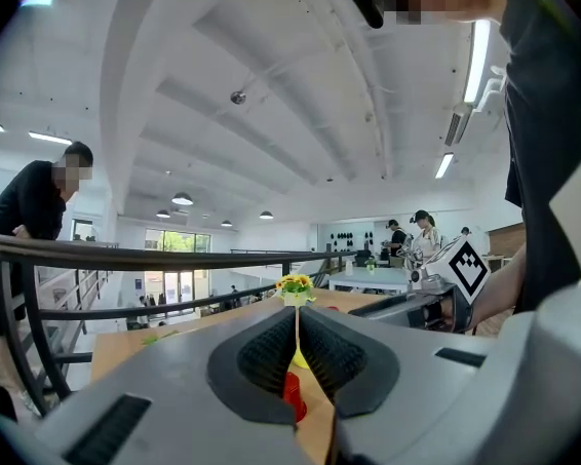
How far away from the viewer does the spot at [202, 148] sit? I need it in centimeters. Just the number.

354.6

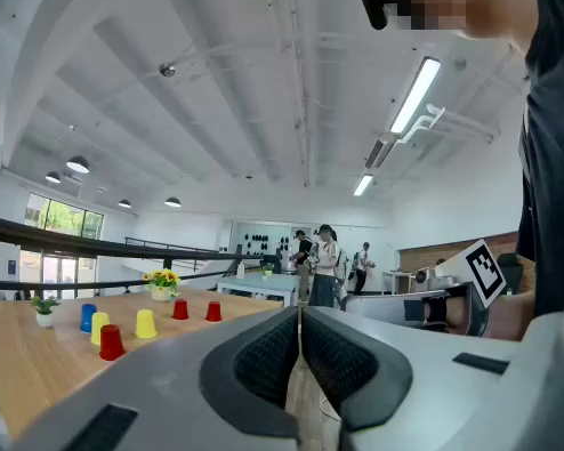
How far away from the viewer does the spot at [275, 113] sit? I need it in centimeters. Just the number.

294.5

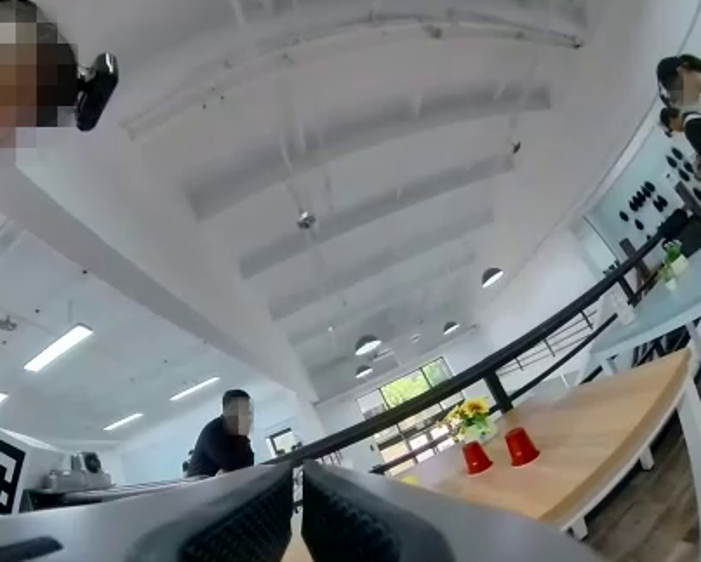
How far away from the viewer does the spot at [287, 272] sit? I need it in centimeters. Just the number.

433.2

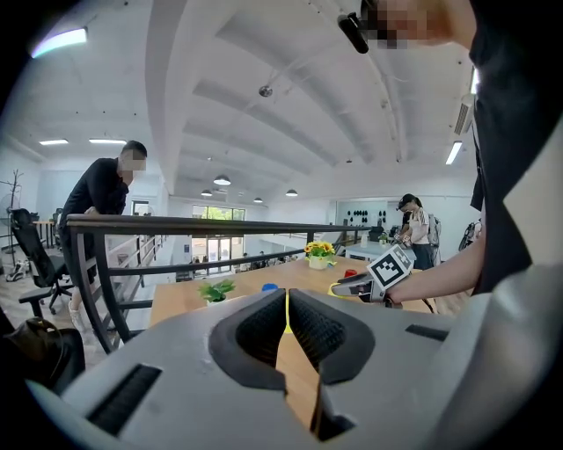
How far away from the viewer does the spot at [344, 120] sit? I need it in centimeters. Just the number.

269.7

